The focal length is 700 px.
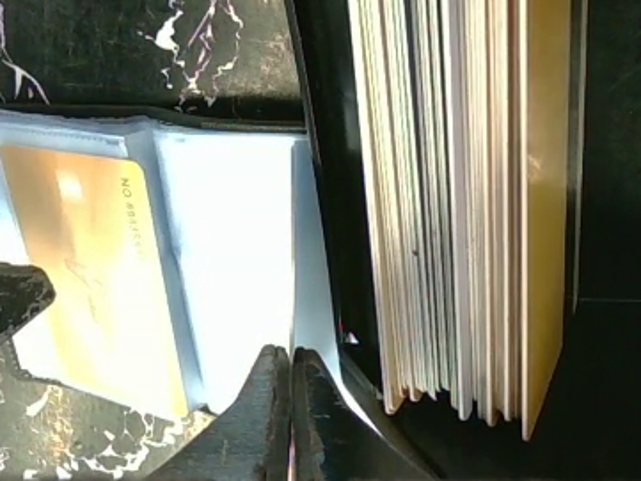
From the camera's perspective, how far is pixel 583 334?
0.16m

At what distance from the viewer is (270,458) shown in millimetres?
86

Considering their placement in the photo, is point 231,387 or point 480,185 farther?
point 231,387

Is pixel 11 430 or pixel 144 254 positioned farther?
pixel 11 430

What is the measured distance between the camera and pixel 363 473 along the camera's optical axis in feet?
0.27

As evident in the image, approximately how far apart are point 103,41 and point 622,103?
131mm

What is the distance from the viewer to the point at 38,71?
0.20 m

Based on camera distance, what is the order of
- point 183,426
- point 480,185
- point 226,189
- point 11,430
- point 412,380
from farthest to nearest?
point 11,430, point 183,426, point 226,189, point 412,380, point 480,185

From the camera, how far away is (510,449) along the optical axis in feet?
0.43

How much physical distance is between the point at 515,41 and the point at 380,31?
2.0 cm

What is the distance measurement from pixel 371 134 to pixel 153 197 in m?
0.09

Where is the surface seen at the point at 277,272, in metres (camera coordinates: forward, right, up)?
(0.182, -0.011, -0.008)

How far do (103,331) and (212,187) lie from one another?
0.228 ft

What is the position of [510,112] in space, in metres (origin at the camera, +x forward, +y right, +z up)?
(0.105, 0.028, 0.019)

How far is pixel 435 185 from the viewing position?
114mm

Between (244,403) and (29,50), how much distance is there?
0.14 metres

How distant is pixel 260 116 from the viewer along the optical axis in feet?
0.60

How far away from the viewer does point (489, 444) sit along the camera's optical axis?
13.2 centimetres

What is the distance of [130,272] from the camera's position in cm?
20.1

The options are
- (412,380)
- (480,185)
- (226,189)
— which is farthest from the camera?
(226,189)

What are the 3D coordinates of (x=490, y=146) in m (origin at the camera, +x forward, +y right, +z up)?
(0.108, 0.026, 0.014)

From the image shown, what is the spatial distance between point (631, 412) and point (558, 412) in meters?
0.01
